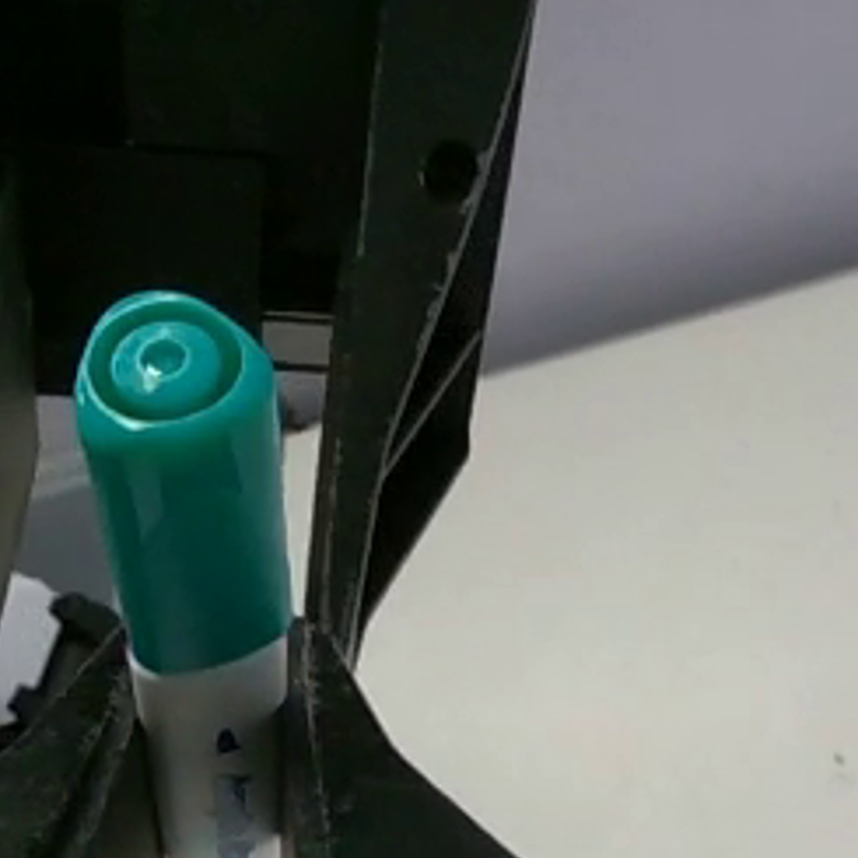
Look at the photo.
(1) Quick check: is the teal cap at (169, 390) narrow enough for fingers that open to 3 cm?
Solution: yes
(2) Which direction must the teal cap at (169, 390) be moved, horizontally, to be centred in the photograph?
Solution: right
